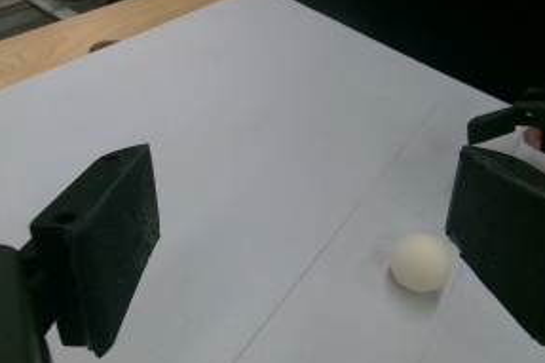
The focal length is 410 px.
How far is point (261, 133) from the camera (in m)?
0.374
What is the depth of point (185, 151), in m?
0.342
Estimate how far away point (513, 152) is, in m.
0.428
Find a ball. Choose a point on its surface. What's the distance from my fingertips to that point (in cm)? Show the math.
Where the fingertips would meet: pixel (295, 189), depth: about 10.8 cm
Ball: pixel (420, 261), depth: about 26.9 cm
Ahead = object depth - fingertip depth = 26.9 - 10.8 = 16.1 cm
Right of the fingertips: about 8.9 cm
Down from the fingertips: about 4.0 cm
Total distance = sqrt(ahead^2 + right^2 + down^2) = sqrt(16.1^2 + 8.9^2 + 4.0^2) = 18.8 cm
